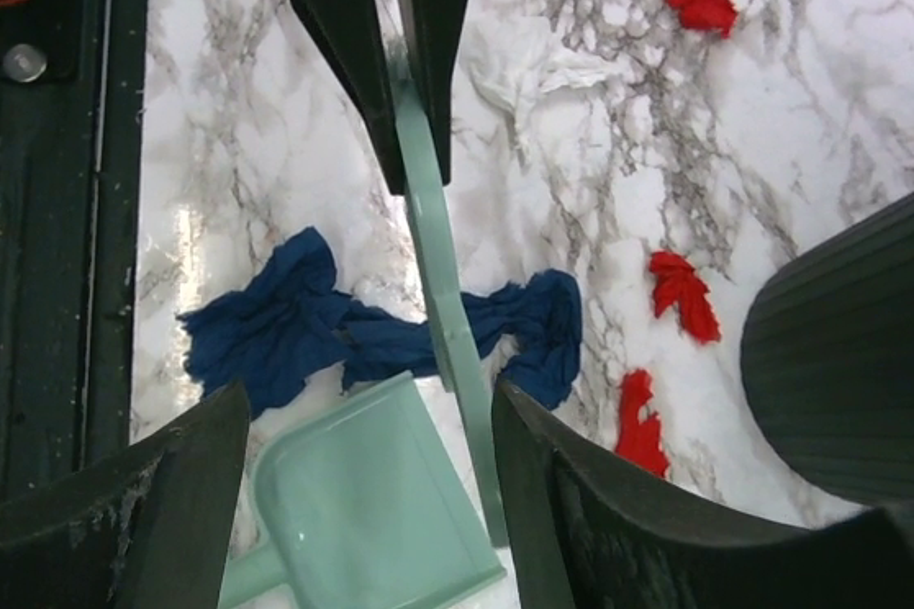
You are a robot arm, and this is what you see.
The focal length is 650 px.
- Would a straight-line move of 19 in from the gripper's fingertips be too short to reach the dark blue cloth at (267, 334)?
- no
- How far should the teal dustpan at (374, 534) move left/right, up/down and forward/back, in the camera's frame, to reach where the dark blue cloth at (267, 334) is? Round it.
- 3 in to the left, 5 in up, 0 in forward
